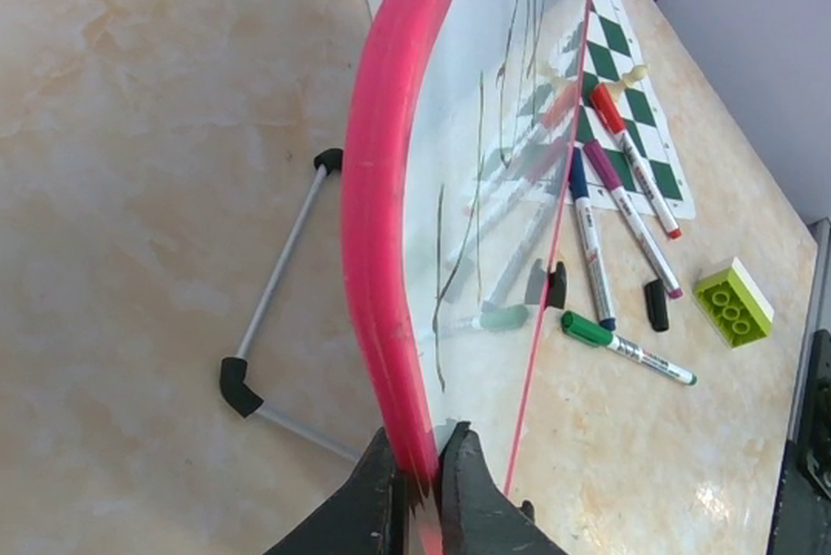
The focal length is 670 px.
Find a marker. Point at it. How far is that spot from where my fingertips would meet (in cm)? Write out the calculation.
Where the fingertips would meet: pixel (422, 449), depth: about 14.9 cm
Marker: pixel (595, 152), depth: about 51.6 cm
Forward = object depth - fingertip depth = 51.6 - 14.9 = 36.7 cm
Right of the fingertips: about 13.4 cm
Down from the fingertips: about -18.2 cm
Distance = sqrt(forward^2 + right^2 + down^2) = sqrt(36.7^2 + 13.4^2 + (-18.2)^2) = 43.1 cm
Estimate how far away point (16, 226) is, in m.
0.25
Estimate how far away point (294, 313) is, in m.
0.31
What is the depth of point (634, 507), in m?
0.43
